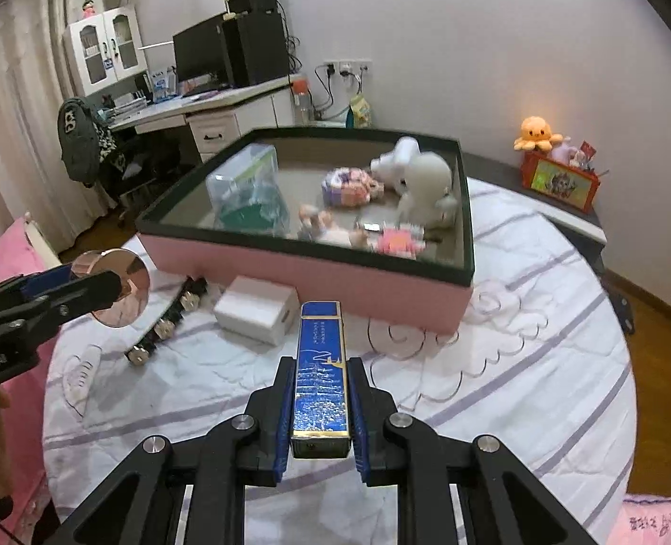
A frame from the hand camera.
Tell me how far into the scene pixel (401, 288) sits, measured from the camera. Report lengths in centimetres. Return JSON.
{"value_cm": 17.1}
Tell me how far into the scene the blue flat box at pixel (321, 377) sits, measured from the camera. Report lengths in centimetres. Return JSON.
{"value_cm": 9.3}
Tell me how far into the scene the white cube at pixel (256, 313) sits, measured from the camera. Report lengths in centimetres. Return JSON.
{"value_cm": 18.5}
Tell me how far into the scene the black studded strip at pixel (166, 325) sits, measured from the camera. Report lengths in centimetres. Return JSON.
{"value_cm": 19.2}
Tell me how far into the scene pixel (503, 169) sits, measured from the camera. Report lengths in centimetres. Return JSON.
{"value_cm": 103.0}
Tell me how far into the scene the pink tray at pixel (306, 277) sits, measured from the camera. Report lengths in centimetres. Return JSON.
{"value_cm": 19.1}
